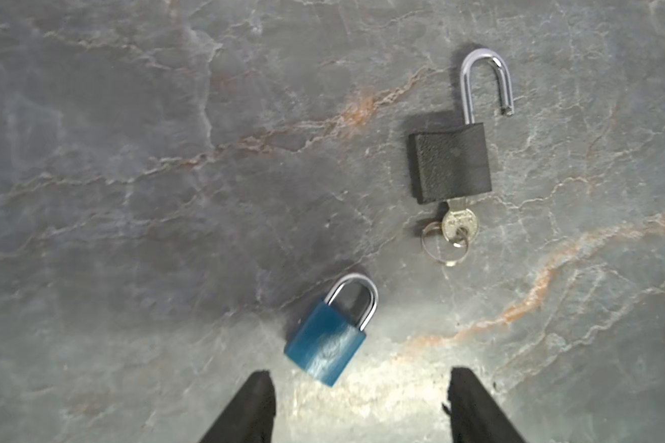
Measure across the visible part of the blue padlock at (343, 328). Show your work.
Real size ≈ 2.4 cm
Opposite edges: (314, 308), (362, 342)
Size in pixels = sqrt((362 - 314)^2 + (342 - 308)^2) = 59 px
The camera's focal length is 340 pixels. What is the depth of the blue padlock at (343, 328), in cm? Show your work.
Depth = focal length * real size / size in pixels = 340 * 2.4 / 59 = 13.8 cm
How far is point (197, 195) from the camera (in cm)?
13.8
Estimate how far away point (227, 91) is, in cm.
13.9
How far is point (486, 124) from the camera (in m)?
0.155
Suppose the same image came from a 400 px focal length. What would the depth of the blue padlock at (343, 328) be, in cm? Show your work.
Depth = focal length * real size / size in pixels = 400 * 2.4 / 59 = 16.3 cm
